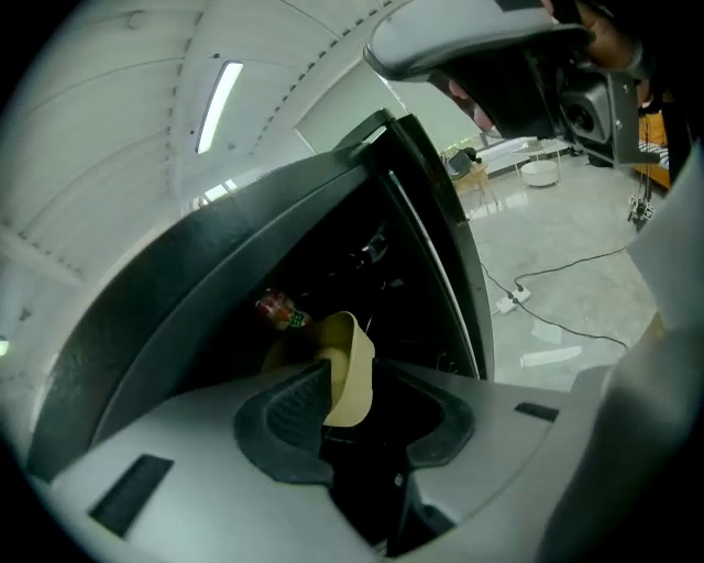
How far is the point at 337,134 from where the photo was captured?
2624 mm

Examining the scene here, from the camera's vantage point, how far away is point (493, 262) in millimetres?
1082

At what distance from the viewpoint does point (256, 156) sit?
3001mm

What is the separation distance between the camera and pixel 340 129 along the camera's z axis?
2529mm

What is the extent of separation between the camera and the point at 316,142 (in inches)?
109.63

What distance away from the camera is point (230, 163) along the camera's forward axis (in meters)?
2.586

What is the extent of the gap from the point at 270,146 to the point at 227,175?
113.4 centimetres

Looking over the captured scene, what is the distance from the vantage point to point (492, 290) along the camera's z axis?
37.48 inches

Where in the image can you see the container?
[350, 379]

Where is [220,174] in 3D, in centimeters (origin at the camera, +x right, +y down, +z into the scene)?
(-278.4, -220.2, 258.3)

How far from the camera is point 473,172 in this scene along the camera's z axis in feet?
4.818

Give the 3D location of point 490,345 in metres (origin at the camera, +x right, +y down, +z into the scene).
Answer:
(0.355, 0.174, 0.344)
